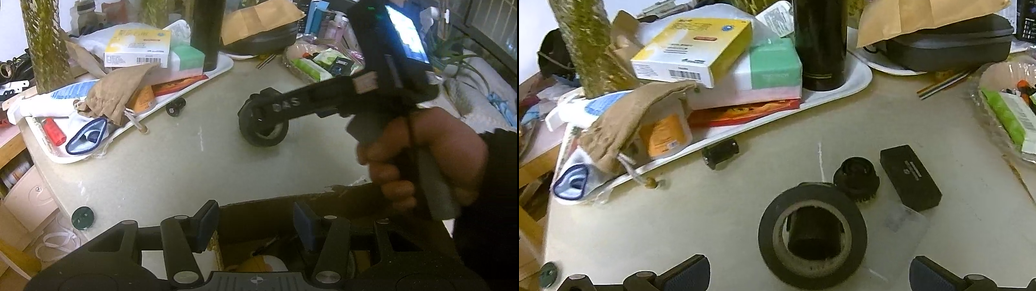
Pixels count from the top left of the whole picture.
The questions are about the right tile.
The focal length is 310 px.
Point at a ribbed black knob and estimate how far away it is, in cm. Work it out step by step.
Pixel: (856, 178)
Edge pixels: (840, 165), (876, 192)
Size in the image = √((876 - 840)² + (192 - 165)²) = 45 px
Actual size ≈ 3.9 cm
Depth = focal length × actual size / size in the image = 310 × 3.9 / 45 = 26.9 cm
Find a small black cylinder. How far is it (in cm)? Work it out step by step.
Pixel: (721, 153)
Edge pixels: (704, 160), (739, 146)
Size in the image = √((739 - 704)² + (160 - 146)²) = 38 px
Actual size ≈ 3.8 cm
Depth = focal length × actual size / size in the image = 310 × 3.8 / 38 = 31.0 cm
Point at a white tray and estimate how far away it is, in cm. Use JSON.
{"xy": [856, 84], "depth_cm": 37.0}
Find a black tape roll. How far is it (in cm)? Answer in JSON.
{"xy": [813, 236], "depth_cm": 20.9}
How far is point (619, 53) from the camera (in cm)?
31.6
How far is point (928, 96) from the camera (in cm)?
37.2
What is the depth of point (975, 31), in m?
0.336
